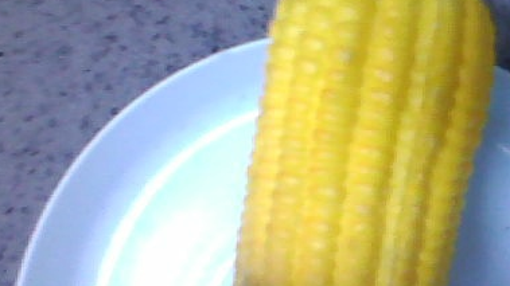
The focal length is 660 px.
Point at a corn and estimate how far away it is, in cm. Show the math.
Pixel: (382, 57)
Edge pixels: (243, 220), (451, 252)
Span in pixels = sqrt((451 - 243)**2 + (252 - 220)**2) = 210 px
Actual span ~ 4.7 cm
Depth = focal length * actual span / span in pixels = 660 * 4.7 / 210 = 14.8 cm
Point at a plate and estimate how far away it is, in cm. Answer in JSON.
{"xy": [133, 234], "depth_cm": 19.7}
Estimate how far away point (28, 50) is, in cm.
21.6
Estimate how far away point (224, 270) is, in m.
0.20
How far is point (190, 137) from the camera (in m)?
0.19
